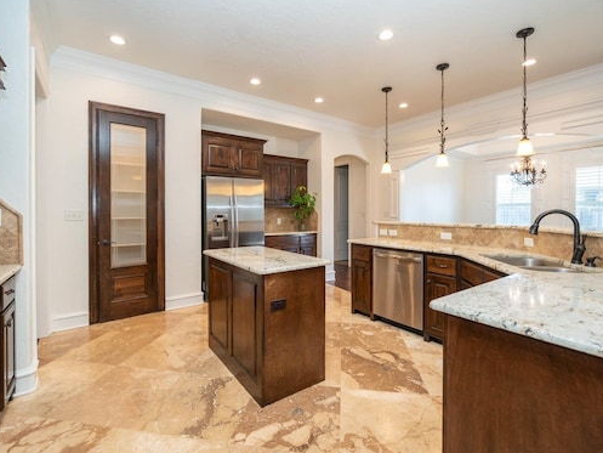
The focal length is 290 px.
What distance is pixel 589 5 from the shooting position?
2371mm

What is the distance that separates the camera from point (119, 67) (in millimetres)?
3213

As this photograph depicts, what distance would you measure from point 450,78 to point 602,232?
263 centimetres

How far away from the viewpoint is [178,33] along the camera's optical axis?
8.83ft

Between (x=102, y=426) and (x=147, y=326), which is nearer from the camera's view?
(x=102, y=426)

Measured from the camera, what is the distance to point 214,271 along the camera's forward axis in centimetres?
250

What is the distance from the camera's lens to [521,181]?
499 centimetres

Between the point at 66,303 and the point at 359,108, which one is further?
the point at 359,108

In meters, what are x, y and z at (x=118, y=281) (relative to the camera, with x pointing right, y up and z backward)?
(-2.08, -0.61, -3.29)

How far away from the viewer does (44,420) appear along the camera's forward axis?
1.77 m

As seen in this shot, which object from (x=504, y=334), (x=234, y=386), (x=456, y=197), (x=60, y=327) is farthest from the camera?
(x=456, y=197)

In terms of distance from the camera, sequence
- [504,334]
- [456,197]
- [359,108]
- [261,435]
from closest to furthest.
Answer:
[504,334], [261,435], [359,108], [456,197]

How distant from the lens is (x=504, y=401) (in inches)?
39.3

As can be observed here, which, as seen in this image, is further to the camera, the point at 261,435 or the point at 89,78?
the point at 89,78

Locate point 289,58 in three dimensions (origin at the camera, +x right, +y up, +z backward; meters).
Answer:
(-0.14, 1.88, -3.18)

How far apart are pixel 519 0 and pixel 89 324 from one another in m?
5.01

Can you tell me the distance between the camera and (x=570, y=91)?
3663mm

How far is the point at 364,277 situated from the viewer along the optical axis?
11.5 feet

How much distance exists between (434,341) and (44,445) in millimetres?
2958

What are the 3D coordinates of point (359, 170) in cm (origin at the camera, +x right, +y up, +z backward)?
(133, 131, -672)

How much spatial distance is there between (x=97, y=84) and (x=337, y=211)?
5.72 meters

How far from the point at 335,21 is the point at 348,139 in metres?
3.16

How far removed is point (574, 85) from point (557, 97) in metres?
0.19
